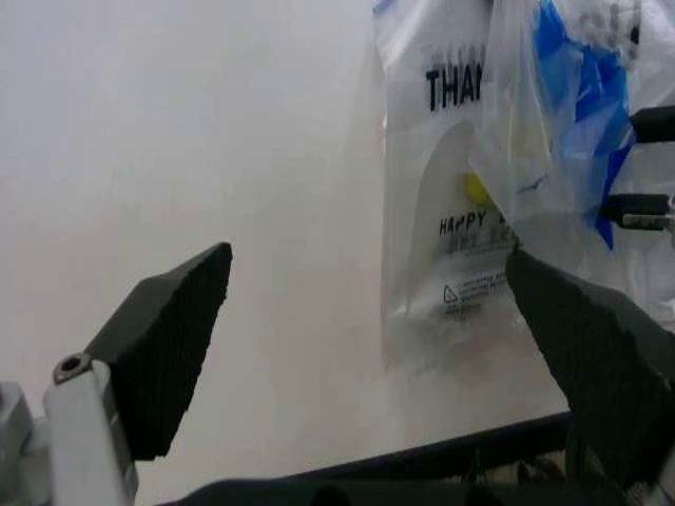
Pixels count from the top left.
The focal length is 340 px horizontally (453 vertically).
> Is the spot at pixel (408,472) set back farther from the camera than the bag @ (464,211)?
yep
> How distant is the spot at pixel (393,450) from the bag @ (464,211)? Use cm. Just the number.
29.7
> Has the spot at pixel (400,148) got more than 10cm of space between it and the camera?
yep
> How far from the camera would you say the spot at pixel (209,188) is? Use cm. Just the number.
41.5
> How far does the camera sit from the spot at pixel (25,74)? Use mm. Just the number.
369
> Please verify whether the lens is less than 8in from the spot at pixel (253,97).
nope
